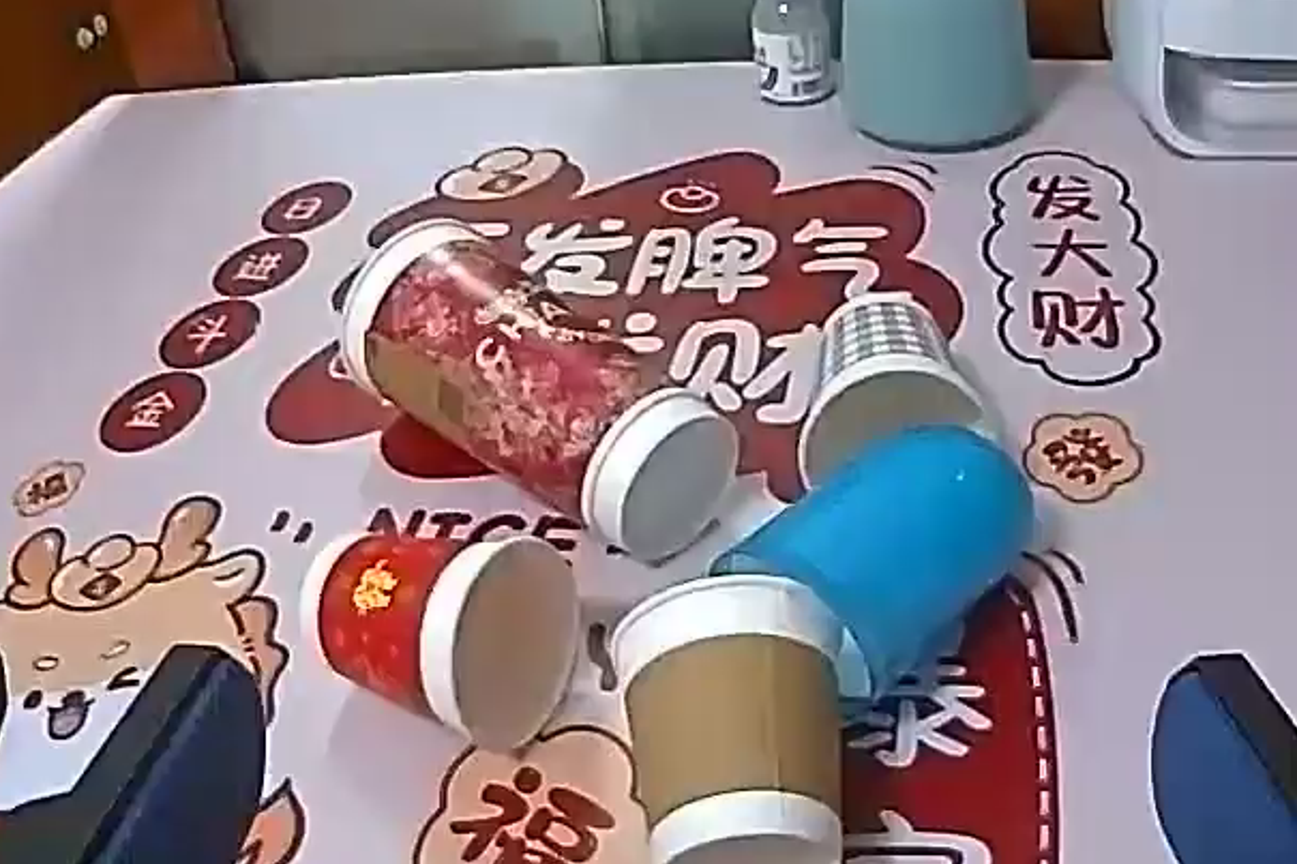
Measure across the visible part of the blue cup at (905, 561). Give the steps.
True size ~ 6.8 cm
Opposite edges: (828, 476), (963, 625)
Size in the image = sqrt((963 - 828)**2 + (625 - 476)**2) = 201 px
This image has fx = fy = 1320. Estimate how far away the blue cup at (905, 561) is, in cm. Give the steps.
Depth = focal length * true size / size in the image = 1320 * 6.8 / 201 = 44.7 cm
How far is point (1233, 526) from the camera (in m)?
0.49
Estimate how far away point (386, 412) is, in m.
0.60
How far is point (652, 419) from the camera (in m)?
0.48
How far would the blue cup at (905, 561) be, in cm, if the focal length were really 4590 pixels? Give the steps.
Depth = focal length * true size / size in the image = 4590 * 6.8 / 201 = 155.3 cm
